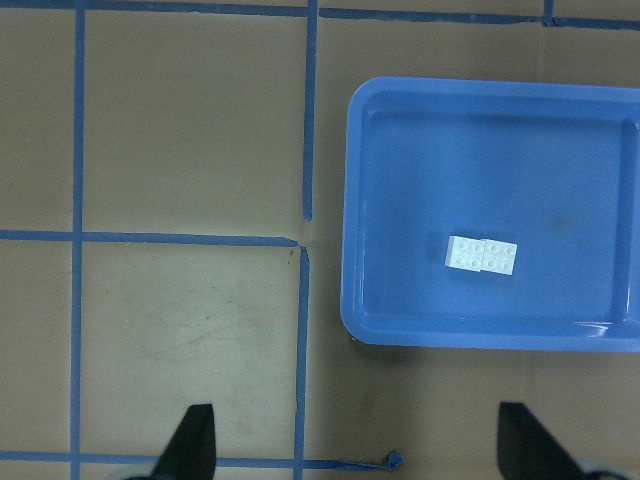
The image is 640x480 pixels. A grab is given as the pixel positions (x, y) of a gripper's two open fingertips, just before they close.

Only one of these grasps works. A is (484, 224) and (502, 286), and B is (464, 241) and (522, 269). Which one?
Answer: A

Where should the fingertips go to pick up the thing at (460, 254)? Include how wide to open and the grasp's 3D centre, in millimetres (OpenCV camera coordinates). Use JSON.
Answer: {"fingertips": [[474, 279], [480, 228]], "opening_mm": 54, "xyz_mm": [163, 13, 489]}

